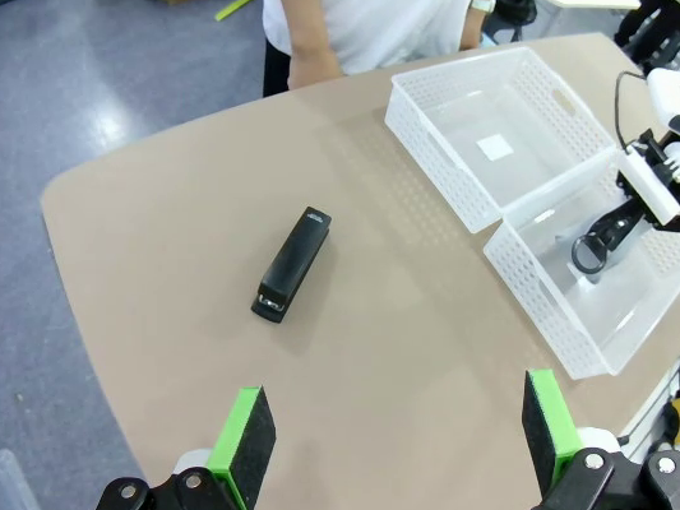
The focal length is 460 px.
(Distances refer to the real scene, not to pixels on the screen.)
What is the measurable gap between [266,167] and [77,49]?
6.029 feet

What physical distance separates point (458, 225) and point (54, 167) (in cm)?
150.7

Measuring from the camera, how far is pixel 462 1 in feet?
2.299

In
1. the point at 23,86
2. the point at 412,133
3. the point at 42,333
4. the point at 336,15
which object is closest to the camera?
the point at 412,133

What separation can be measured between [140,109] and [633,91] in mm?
1645

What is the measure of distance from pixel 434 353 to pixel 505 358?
0.087 meters

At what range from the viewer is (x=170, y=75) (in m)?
1.740

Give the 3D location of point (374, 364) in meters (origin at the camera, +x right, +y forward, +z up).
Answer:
(0.034, 0.449, -0.108)

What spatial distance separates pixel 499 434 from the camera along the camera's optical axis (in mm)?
441

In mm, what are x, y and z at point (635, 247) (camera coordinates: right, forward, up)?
(451, 607, 12)

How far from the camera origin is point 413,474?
406mm

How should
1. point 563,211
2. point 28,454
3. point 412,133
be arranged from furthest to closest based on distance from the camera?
point 28,454, point 563,211, point 412,133

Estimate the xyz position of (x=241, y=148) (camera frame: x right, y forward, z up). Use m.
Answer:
(-0.116, 0.528, 0.125)

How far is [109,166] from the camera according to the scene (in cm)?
48.0

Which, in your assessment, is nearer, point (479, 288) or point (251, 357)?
point (251, 357)

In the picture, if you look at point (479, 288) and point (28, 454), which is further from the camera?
point (28, 454)

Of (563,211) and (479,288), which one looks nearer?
(479,288)

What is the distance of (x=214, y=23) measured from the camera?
1.935m

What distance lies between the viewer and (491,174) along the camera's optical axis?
0.597 metres

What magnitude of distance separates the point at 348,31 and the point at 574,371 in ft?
1.951

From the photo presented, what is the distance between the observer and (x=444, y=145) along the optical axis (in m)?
0.504

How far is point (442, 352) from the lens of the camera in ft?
1.541

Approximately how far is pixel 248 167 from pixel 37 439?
3.601 feet
